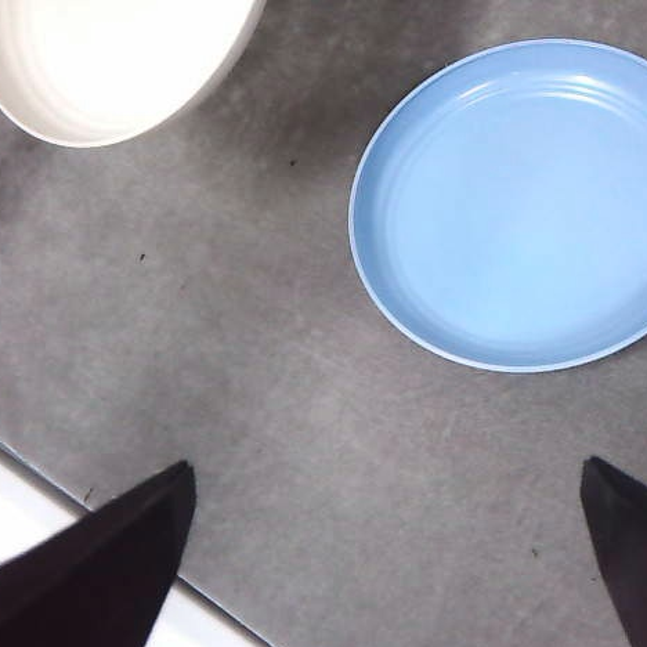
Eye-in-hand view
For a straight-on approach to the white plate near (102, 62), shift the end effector 16.5 centimeters to the left and 8.5 centimeters up.
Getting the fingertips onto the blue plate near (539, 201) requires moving 8.6 centimeters to the right, 1.2 centimeters up and 25.6 centimeters forward.
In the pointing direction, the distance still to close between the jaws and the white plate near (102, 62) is 28.9 centimeters.
